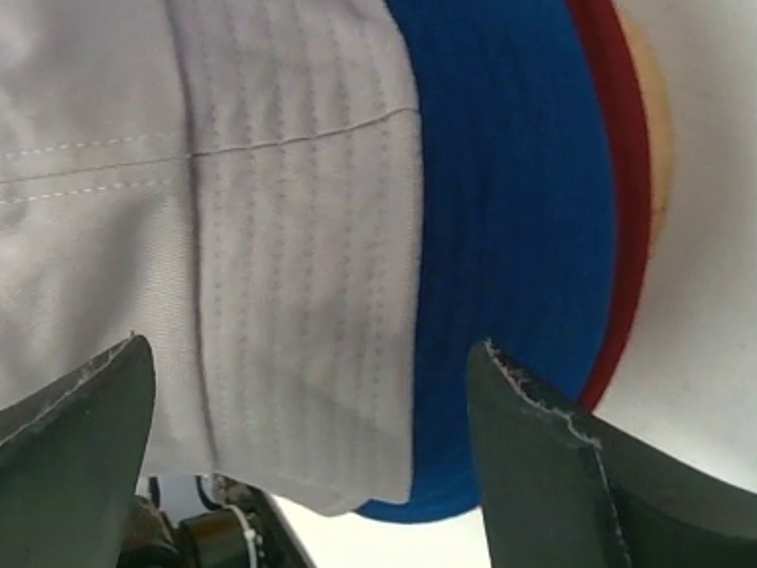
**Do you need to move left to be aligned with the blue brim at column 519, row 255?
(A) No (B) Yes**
A

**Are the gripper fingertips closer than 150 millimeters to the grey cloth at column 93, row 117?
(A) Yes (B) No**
A

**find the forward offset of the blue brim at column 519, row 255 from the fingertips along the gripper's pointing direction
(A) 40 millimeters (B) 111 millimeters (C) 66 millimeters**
A

